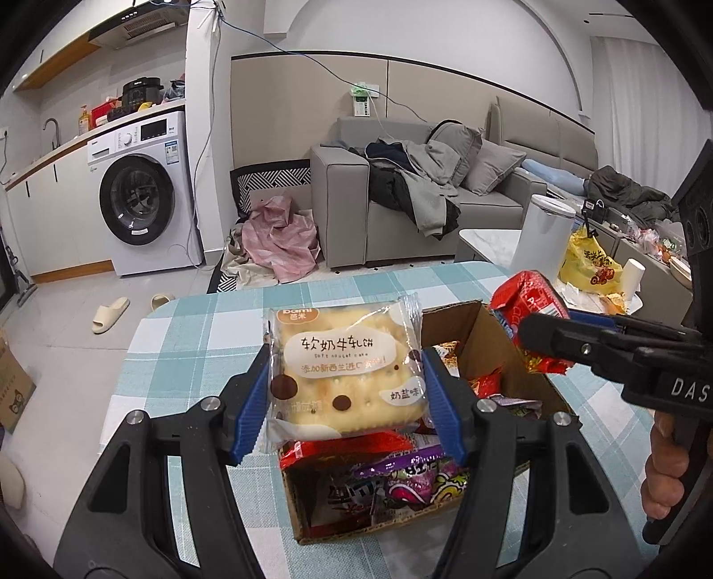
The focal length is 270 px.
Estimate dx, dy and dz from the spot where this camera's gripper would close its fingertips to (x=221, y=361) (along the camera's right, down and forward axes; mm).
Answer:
(-203, 97, 266)

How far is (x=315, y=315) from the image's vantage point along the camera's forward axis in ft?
0.40

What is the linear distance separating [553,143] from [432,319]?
375.7cm

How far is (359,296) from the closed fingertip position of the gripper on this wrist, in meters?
0.39

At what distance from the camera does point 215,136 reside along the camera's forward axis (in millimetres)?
1531

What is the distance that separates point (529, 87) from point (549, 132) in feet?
2.05

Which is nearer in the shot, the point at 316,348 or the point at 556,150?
the point at 316,348

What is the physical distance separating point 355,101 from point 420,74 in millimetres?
727

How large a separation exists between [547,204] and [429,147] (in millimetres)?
1492

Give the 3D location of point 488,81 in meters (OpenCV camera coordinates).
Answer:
(1.515, -2.134, 2.099)

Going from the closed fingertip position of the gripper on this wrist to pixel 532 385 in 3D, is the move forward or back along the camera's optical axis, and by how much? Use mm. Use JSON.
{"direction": "forward", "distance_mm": 107}

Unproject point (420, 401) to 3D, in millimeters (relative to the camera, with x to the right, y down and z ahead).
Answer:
(30, 51, 104)

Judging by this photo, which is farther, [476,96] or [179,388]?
[476,96]

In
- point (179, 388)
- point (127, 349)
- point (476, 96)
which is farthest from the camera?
point (476, 96)

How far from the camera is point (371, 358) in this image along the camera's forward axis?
111 millimetres

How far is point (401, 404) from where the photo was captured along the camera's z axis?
103 millimetres

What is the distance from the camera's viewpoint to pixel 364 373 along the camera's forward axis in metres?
0.11

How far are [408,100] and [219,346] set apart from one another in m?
2.63

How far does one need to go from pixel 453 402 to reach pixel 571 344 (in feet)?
0.16

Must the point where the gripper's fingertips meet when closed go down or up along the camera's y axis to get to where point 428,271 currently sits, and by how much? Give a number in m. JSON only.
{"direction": "up", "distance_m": 0.052}

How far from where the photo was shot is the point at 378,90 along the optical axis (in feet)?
6.78

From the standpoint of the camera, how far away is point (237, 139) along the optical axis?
2.09 m

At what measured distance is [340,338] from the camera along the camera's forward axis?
114mm

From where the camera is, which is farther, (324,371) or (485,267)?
(485,267)

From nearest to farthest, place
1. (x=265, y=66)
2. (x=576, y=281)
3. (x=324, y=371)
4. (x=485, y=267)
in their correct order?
1. (x=324, y=371)
2. (x=485, y=267)
3. (x=576, y=281)
4. (x=265, y=66)

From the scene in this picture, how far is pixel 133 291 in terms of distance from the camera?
1597 millimetres

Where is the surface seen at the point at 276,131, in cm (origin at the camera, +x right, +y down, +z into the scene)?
(-62.6, -131.3, 212.6)
